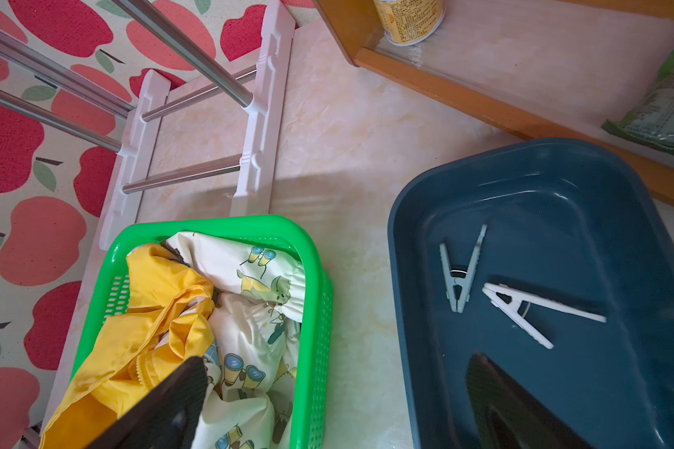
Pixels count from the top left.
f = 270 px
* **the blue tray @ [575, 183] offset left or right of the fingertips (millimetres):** right: 197
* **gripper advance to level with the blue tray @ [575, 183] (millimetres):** 150
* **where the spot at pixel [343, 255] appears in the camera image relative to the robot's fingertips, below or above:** above
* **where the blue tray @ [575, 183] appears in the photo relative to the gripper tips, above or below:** above
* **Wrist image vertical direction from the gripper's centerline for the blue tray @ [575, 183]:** up
